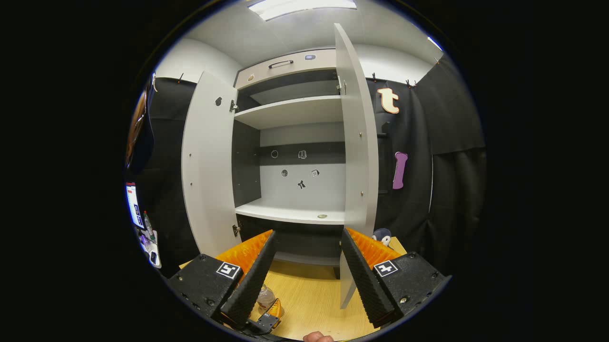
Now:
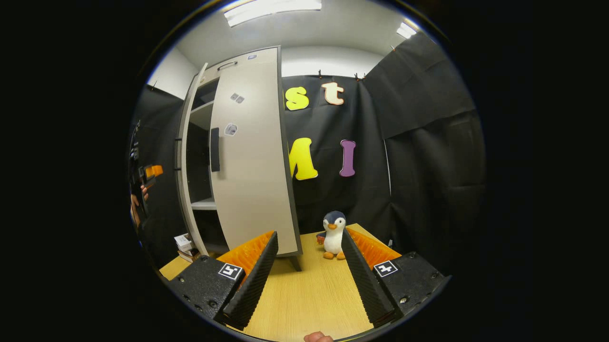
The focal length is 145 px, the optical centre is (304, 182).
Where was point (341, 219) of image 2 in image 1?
[388, 237]
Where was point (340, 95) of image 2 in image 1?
[395, 103]
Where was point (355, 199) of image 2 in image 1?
[398, 212]
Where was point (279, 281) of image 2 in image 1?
[318, 287]
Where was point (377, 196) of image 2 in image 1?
[417, 211]
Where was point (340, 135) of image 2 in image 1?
[395, 146]
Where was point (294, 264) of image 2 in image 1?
[335, 272]
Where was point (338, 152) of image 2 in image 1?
[391, 163]
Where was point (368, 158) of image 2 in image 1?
[417, 173]
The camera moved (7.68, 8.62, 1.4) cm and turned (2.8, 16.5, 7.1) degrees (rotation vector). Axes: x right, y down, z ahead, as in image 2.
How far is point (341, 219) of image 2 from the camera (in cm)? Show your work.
Same point in image 1: (388, 237)
Lens distortion: too large to triangulate
Depth by eye ≈ 52.9 cm
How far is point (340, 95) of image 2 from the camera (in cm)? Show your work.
Same point in image 1: (395, 103)
Lens distortion: too large to triangulate
Depth by eye ≈ 94.9 cm
